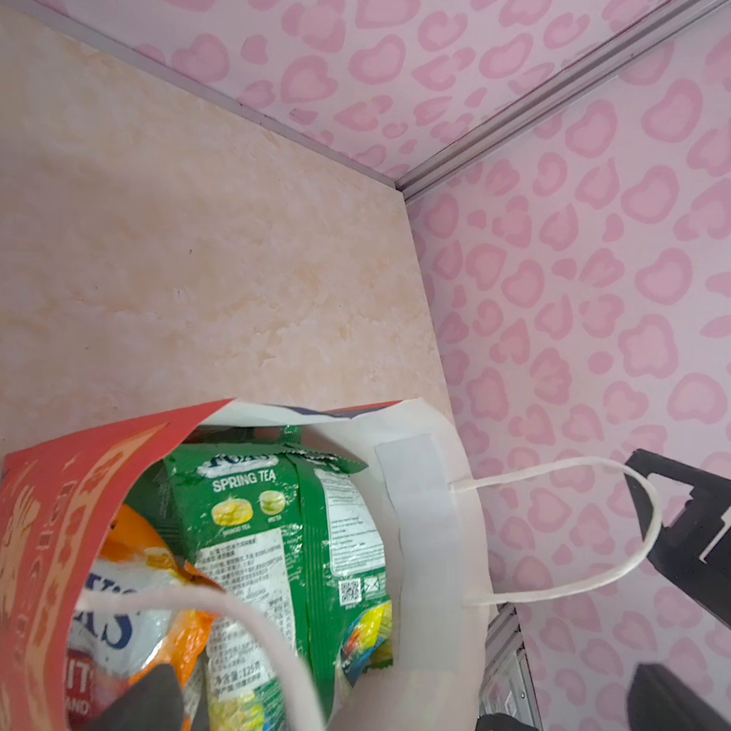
The gap between the jaw tips and the green packet near column 268, row 511 is about 5.9 inches.
